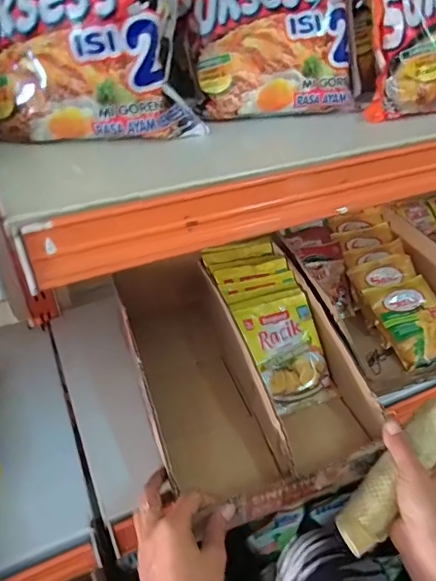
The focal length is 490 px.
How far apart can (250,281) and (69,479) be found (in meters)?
0.320

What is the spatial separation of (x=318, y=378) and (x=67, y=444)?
0.997 feet

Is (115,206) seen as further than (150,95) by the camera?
No

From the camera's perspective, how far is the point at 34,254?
0.268 m

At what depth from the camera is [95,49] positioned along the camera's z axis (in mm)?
308

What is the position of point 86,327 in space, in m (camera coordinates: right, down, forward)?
(-0.186, 0.053, 0.698)

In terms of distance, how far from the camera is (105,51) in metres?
0.311

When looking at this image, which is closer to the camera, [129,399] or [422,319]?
[129,399]

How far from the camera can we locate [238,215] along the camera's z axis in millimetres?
314

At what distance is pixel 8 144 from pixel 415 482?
1.449 feet

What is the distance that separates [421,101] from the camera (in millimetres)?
378

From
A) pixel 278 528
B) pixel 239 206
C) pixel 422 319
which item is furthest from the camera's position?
pixel 278 528

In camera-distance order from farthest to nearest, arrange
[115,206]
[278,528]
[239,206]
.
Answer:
[278,528] > [239,206] > [115,206]

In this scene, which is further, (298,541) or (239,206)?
(298,541)

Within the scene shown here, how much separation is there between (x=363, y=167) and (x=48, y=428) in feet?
1.502

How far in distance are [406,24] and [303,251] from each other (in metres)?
0.430

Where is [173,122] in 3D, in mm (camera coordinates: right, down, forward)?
(-31, -120, 349)

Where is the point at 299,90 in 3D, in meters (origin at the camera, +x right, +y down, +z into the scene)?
(0.062, -0.153, 0.367)

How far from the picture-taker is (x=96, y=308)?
0.730 metres

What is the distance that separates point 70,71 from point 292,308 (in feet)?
1.313

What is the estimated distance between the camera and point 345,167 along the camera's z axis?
0.331 metres

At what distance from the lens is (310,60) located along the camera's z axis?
0.361 metres

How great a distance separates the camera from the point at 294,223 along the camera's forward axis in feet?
1.096
